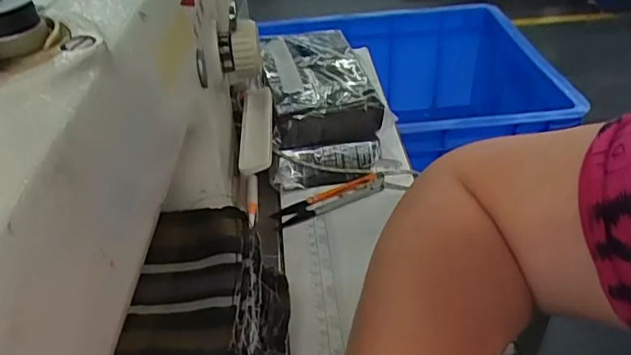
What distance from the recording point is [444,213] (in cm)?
29.7

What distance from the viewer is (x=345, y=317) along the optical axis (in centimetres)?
35.5

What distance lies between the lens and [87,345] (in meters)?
0.150

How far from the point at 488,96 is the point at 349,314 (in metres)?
0.731

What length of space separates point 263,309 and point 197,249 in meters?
0.054

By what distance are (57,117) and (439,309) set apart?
0.663 ft

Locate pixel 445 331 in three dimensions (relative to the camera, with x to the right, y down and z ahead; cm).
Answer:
(6.6, 7.9, 27.0)

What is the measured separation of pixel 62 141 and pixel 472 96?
88.3 centimetres

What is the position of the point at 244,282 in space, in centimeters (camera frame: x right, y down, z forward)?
(-3.8, 5.7, 28.6)

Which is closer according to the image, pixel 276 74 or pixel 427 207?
pixel 427 207

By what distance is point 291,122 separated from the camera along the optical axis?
423 mm

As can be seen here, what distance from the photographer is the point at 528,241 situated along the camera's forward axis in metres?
0.305

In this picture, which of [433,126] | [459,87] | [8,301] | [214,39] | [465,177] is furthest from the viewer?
[459,87]

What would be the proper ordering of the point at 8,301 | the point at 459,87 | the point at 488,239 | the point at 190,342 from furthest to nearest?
the point at 459,87, the point at 488,239, the point at 190,342, the point at 8,301

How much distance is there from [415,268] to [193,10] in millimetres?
201

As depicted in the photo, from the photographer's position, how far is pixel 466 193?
0.312 meters

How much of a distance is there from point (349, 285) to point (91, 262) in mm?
237

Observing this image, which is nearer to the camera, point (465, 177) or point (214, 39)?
point (465, 177)

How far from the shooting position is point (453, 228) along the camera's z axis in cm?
29.0

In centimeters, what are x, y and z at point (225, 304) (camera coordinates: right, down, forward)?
(-4.7, 6.6, 27.5)

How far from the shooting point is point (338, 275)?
38.3 centimetres

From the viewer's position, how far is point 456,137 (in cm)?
62.6

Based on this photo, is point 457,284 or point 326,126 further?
point 326,126
